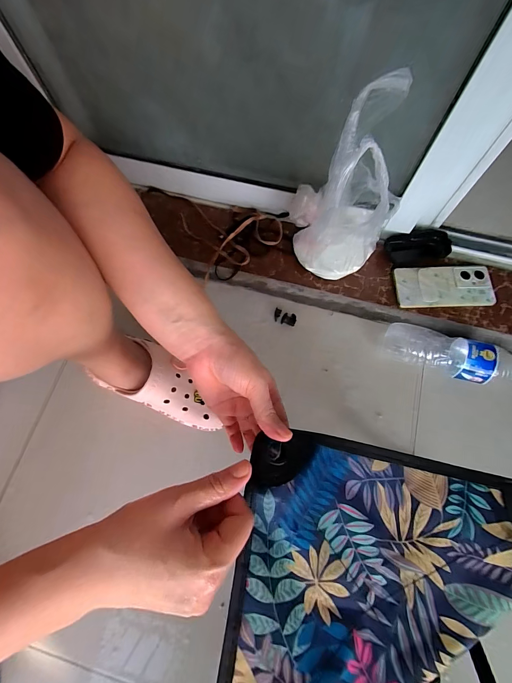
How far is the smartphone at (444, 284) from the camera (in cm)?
53.6
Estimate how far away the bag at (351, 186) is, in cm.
43.2
